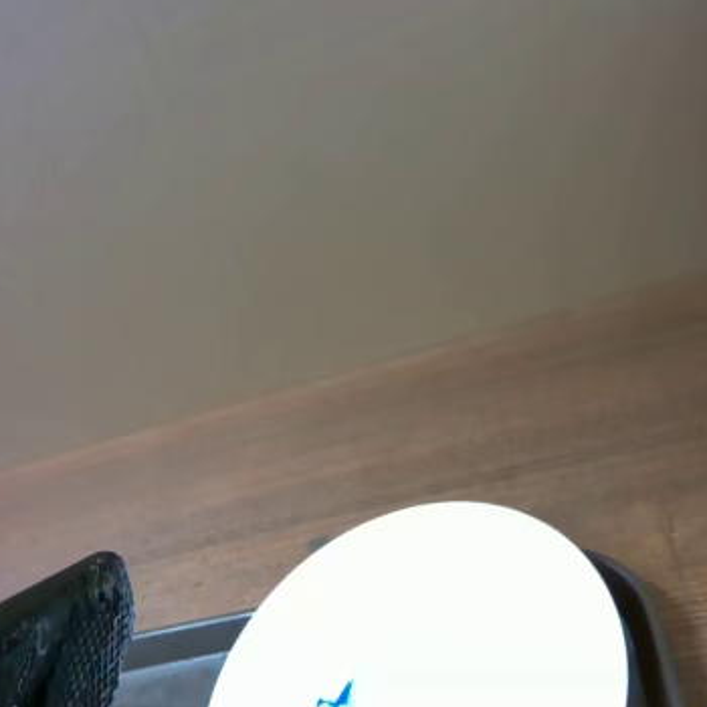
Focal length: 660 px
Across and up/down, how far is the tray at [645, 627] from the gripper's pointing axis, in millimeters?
Shift 87 millimeters to the right and 162 millimeters down.
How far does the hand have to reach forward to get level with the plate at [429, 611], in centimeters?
Roughly 16.7 centimeters ahead of the tips.
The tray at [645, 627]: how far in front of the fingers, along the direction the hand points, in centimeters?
13.9 centimeters forward.
